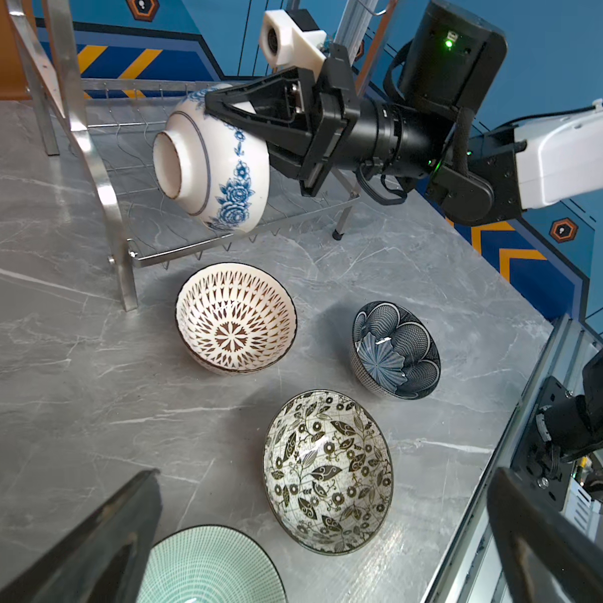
The nearer to the camera, of the floral bowl located at [328, 474] and the lattice bowl located at [234, 306], is the floral bowl.
The range from the camera to the dish rack is 0.480 meters.
The true width of the floral bowl located at [328, 474] is 0.110 meters.
